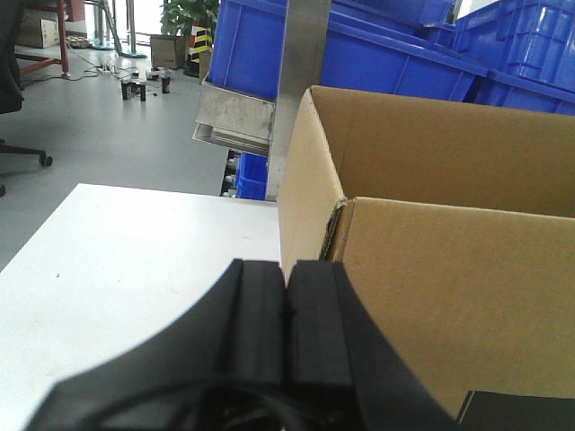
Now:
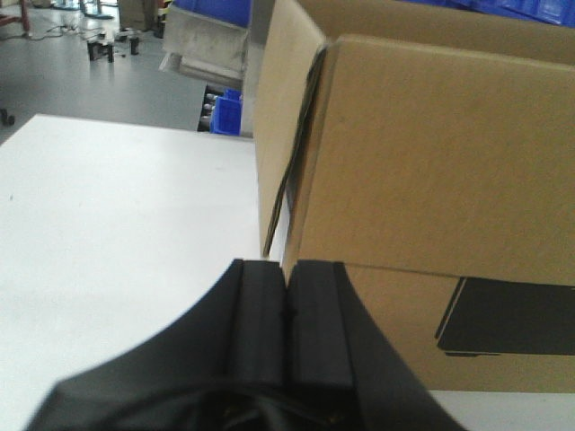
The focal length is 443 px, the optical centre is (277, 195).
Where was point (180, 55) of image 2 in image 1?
[211, 125]
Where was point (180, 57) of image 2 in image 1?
[211, 128]
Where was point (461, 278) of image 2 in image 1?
[472, 392]
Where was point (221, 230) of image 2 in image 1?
hidden
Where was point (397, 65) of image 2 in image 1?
[405, 220]
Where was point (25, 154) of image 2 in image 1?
[69, 226]
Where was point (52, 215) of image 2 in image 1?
[93, 291]
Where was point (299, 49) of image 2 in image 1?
[320, 185]
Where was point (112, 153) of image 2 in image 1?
[147, 223]
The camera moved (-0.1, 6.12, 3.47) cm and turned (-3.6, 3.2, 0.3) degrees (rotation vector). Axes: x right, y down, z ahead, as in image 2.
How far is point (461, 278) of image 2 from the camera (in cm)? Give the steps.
Same point in image 1: (472, 392)
Lens distortion: small
Without the rotation = (472, 392) rotated by (3.6, -3.2, -0.3) degrees = (440, 355)
Parallax in y = 355 - 278 = 77 px
Pixels from centre = 355 - 195 = 160 px
Depth = (focal length * move down - pixels from centre * move ahead) / parallax = (443 * 6.12 - 160 * 3.47) / 77 = (2711.16 - 555.2) / 77 = 2155.96 / 77 = 28.0 cm
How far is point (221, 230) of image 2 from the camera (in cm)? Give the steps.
Same point in image 1: hidden, so can't triangulate
Depth by eye: about 50.2 cm
